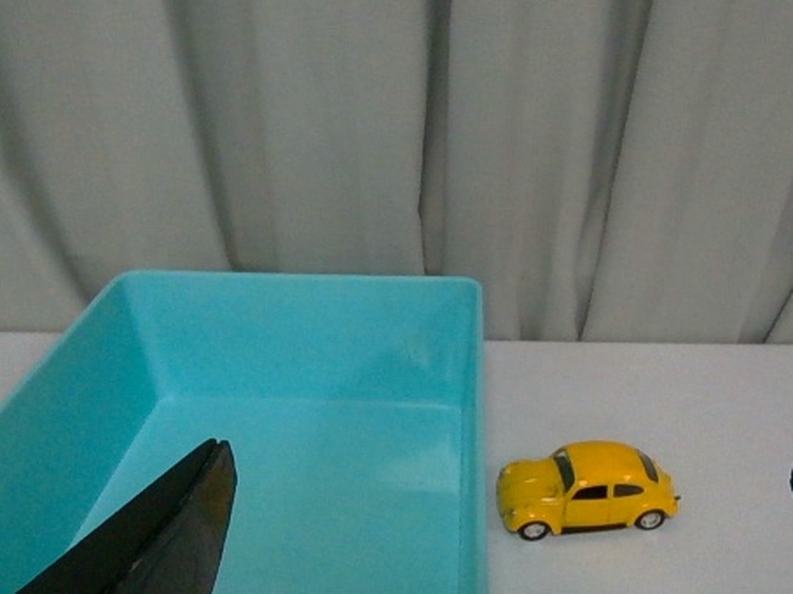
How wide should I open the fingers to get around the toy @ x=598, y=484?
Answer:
Around 1.9 in.
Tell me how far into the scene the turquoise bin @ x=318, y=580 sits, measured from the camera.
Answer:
Around 14.8 in.
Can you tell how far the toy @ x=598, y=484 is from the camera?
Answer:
Around 15.2 in.
